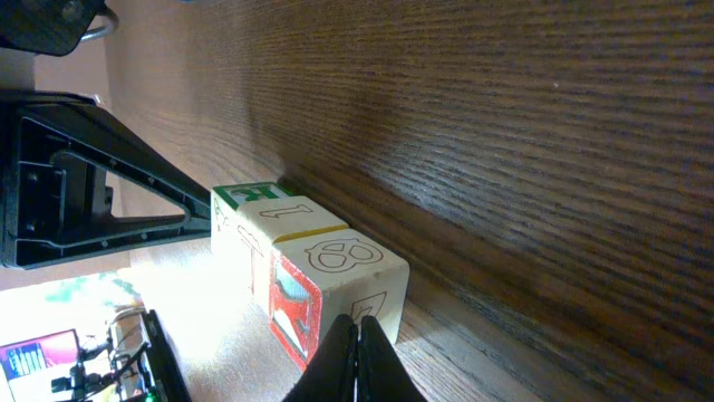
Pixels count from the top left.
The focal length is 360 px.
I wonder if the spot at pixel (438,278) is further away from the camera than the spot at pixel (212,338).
no
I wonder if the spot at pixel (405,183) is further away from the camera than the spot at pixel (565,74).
yes
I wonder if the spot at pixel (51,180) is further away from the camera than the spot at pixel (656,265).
yes
